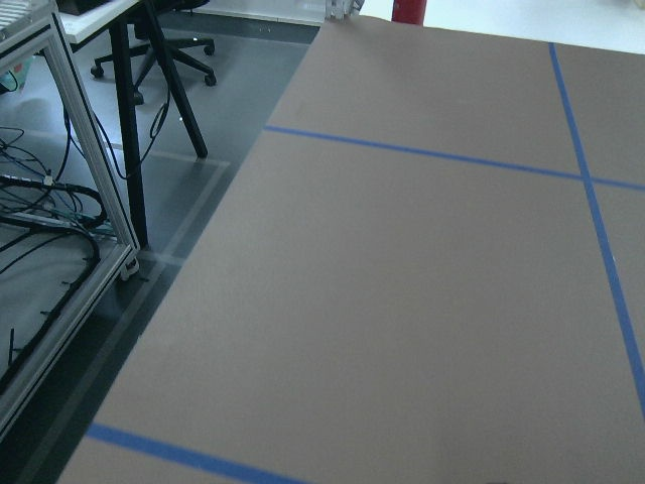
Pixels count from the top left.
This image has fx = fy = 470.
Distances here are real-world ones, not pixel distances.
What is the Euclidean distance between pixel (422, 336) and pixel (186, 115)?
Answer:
159.9cm
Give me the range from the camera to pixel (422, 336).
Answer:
39.6cm
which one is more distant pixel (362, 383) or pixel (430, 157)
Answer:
Pixel (430, 157)
